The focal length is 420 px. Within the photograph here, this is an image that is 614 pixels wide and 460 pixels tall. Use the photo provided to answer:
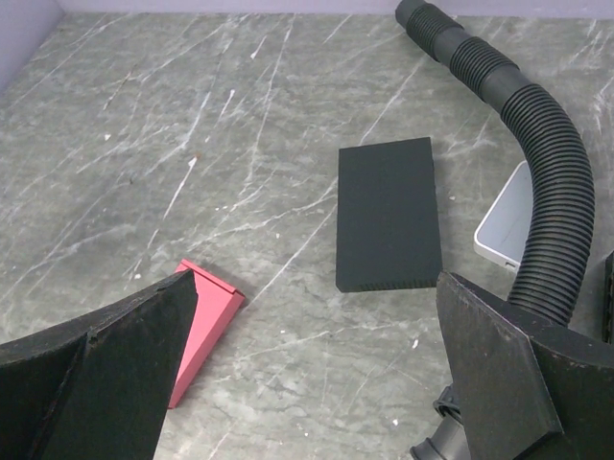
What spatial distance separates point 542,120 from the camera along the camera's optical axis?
1.160ft

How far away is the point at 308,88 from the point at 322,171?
0.139 meters

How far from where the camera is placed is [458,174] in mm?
429

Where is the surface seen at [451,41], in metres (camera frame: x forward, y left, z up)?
(0.450, -0.161, 0.210)

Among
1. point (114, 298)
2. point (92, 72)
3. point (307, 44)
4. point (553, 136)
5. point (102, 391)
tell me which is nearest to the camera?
point (102, 391)

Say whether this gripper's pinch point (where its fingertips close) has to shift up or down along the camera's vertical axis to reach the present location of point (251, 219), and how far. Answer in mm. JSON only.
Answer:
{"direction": "up", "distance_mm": 30}

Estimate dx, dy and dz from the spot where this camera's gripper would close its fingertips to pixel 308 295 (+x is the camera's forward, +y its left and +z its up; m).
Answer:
(0.274, 0.002, -0.048)

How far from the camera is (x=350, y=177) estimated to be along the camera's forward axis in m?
0.440

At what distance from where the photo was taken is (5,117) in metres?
0.756

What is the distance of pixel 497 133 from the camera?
43.6 centimetres

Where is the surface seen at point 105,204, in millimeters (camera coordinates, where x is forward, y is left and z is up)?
(577, 272, 34)

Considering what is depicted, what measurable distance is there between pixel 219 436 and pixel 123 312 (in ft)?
1.097

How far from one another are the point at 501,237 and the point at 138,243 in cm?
41.6

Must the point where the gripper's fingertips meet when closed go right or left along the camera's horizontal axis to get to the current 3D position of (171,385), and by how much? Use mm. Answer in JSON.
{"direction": "left", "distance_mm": 45}

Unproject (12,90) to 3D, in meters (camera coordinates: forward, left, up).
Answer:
(0.792, 0.540, 0.257)

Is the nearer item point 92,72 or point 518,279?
point 518,279

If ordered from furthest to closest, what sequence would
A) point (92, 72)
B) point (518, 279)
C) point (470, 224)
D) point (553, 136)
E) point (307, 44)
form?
1. point (92, 72)
2. point (307, 44)
3. point (470, 224)
4. point (553, 136)
5. point (518, 279)

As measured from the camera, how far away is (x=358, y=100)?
51.8 centimetres

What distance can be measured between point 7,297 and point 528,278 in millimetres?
611

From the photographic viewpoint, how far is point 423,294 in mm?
386

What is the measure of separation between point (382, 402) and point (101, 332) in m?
0.313

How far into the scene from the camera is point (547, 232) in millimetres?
317

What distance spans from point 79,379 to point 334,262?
1.163 ft

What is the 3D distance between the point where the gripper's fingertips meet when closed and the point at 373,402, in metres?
0.254

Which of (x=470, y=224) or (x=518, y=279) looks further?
(x=470, y=224)

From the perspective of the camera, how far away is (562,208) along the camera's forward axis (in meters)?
0.317

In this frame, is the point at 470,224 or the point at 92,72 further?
the point at 92,72
